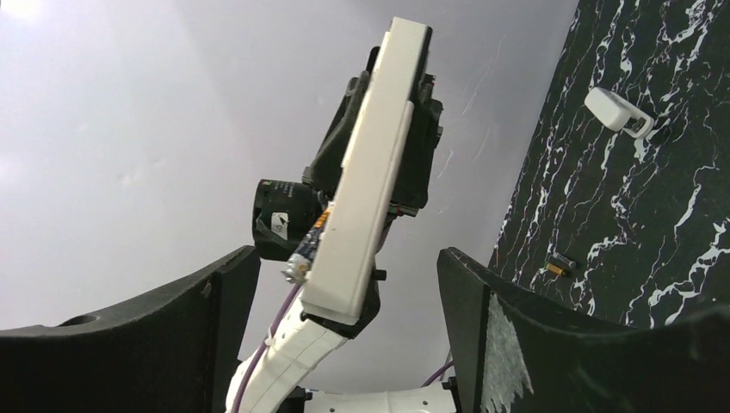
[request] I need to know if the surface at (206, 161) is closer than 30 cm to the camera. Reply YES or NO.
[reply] NO
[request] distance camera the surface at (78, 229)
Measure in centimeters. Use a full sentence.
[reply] The range from the camera to the surface at (78, 229) is 68.7 cm.
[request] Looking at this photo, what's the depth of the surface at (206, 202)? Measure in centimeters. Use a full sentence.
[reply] Seen from the camera, the surface at (206, 202) lies at a depth of 70.2 cm.
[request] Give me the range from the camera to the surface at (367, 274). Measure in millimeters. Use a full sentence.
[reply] From where the picture was taken, the surface at (367, 274) is about 138 mm away.
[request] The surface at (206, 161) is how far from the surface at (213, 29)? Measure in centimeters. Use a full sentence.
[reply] The Euclidean distance from the surface at (213, 29) to the surface at (206, 161) measures 22.9 cm.
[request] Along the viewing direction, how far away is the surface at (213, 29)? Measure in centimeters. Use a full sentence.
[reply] Measured from the camera, the surface at (213, 29) is 64.1 cm away.
